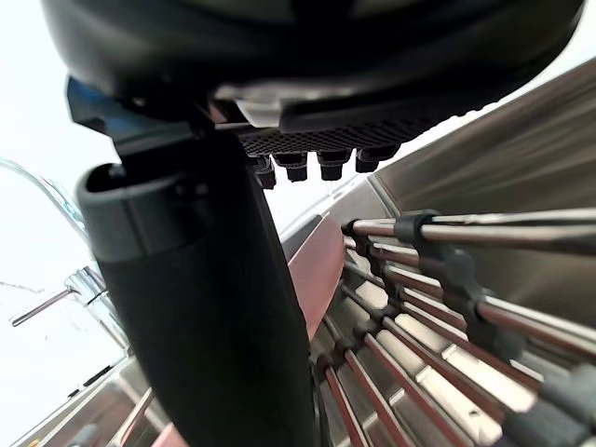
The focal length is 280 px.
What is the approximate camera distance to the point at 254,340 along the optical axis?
6.0 cm

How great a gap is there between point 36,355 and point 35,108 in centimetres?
36.9

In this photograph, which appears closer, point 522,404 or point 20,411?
point 522,404

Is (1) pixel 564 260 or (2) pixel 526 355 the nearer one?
(2) pixel 526 355

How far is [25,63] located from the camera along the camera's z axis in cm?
38.9

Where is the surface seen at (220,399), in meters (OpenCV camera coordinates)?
(-0.017, 0.036, 0.059)

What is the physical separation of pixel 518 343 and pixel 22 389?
0.631 metres

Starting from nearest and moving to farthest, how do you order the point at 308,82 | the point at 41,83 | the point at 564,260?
1. the point at 308,82
2. the point at 564,260
3. the point at 41,83

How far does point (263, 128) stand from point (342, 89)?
0.025 metres

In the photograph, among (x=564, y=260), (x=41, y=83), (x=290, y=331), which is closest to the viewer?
(x=290, y=331)

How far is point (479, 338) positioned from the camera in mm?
92

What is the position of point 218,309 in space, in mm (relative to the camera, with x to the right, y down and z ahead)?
(-17, 16, 54)

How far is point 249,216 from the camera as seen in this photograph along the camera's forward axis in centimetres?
5.9

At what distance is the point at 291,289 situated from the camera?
0.249 feet

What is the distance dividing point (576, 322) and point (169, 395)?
0.819ft

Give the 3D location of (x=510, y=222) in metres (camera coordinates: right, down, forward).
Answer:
(0.056, -0.002, 0.076)

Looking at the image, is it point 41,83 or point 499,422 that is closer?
point 499,422

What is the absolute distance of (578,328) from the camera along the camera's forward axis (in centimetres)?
6.7

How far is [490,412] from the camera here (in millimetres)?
83

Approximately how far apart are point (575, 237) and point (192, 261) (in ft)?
0.270

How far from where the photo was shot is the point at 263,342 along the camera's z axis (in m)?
0.062

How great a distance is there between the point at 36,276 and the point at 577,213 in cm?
59.0

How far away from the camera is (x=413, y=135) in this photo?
75 millimetres
